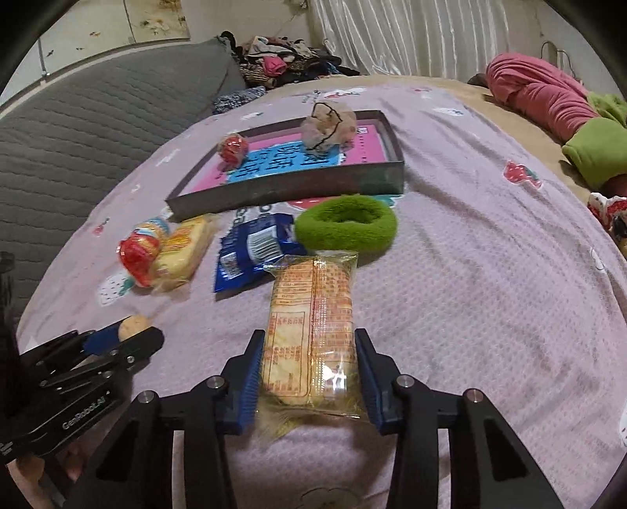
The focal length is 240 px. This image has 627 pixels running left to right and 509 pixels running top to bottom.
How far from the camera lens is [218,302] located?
0.550 ft

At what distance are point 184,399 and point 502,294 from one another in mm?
177

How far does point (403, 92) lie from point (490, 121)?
0.328 m

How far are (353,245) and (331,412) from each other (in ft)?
0.332

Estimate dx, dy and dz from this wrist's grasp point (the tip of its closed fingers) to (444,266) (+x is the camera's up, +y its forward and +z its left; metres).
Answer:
(0.041, 0.015, -0.089)

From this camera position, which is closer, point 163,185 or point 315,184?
point 315,184

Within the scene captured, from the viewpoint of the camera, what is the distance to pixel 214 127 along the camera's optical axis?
23.87 inches

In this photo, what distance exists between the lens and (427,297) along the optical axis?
0.436 feet

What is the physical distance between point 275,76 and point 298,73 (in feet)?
0.612

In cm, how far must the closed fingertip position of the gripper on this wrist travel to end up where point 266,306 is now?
4.2

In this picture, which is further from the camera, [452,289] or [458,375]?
[452,289]

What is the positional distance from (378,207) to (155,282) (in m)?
0.210

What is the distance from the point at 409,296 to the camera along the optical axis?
0.136 m

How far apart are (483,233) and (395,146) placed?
155 mm

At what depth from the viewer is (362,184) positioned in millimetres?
229

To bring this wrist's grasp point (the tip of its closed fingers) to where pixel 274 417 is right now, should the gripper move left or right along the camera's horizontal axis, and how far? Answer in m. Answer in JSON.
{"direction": "left", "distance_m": 0.019}

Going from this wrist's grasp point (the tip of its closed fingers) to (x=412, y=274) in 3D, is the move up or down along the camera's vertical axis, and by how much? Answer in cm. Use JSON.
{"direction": "up", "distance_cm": 3.6}

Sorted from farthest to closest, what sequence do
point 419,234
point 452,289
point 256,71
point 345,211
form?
point 256,71 → point 345,211 → point 419,234 → point 452,289

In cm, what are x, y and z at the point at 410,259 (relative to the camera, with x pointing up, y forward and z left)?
(1.0, 15.5, -6.8)

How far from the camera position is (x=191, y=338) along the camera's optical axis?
0.491 feet

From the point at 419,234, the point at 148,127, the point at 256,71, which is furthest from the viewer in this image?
the point at 256,71

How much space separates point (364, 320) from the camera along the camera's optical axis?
133 millimetres

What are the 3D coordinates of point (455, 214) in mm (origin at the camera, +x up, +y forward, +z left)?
(52, 177, -125)

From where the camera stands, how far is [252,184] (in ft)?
0.806

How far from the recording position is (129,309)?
0.610ft

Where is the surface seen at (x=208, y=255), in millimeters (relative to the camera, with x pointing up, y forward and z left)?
(17, 214, 98)
